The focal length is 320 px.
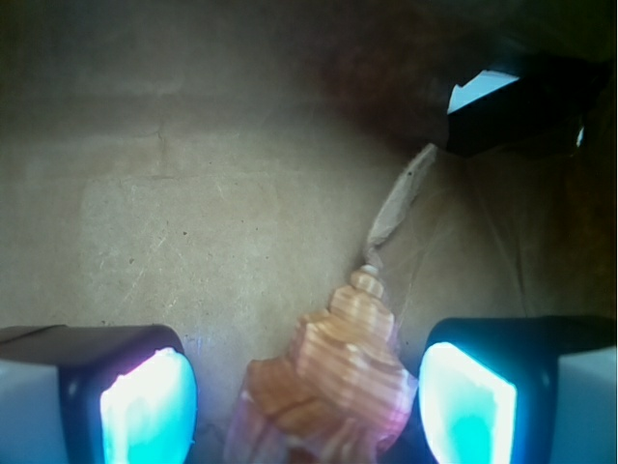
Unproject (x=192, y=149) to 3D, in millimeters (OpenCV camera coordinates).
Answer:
(-26, -23, 82)

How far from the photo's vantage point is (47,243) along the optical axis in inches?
2.64

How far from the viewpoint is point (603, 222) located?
83 millimetres

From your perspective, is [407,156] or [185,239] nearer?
[185,239]

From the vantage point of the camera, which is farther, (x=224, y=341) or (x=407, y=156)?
(x=407, y=156)

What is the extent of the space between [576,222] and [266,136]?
3.69 inches

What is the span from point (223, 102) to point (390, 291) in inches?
2.64

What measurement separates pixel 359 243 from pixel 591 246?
2.73 inches

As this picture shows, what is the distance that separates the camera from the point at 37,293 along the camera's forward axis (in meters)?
0.063

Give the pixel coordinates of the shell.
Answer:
(334, 386)

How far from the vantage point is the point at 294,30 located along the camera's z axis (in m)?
0.084

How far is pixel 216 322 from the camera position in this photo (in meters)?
0.071

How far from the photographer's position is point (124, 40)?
2.92 inches

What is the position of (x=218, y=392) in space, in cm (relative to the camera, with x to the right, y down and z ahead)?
(-1.6, 3.4, 6.8)

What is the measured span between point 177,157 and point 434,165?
76 mm

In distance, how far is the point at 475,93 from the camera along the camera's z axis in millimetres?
95

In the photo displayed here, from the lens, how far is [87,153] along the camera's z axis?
74 millimetres
